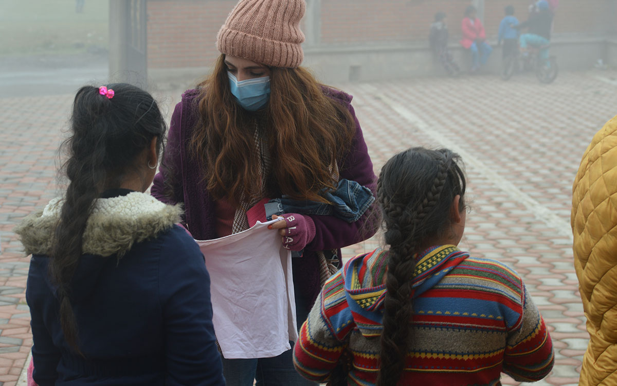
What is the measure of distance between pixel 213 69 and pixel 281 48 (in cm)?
29

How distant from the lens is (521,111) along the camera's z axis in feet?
43.3

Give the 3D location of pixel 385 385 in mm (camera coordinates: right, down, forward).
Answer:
(189, 472, 1633)

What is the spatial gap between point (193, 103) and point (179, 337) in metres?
1.06

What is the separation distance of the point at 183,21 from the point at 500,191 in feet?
34.5

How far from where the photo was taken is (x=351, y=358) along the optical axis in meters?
1.79

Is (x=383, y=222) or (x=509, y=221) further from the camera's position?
(x=509, y=221)

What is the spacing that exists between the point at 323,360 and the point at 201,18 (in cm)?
1534

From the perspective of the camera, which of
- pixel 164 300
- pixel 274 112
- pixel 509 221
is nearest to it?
pixel 164 300

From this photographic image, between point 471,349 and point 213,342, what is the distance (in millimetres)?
648

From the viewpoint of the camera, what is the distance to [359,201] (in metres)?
2.42

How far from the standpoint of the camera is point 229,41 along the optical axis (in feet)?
7.75

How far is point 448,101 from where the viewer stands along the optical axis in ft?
47.5

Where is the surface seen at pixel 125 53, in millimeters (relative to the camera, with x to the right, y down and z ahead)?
(-3834, -2920, 13883)

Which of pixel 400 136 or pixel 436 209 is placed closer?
pixel 436 209

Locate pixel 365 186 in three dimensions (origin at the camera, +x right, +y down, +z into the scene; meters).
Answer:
(0.21, -0.03, 2.47)

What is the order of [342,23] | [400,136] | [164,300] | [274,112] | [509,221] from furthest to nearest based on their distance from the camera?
[342,23], [400,136], [509,221], [274,112], [164,300]

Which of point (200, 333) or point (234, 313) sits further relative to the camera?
point (234, 313)

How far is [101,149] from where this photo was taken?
1638mm

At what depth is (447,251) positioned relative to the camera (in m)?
1.68

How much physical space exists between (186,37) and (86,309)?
1523 cm

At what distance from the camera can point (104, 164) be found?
5.45 ft

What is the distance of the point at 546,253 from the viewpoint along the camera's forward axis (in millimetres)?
5953
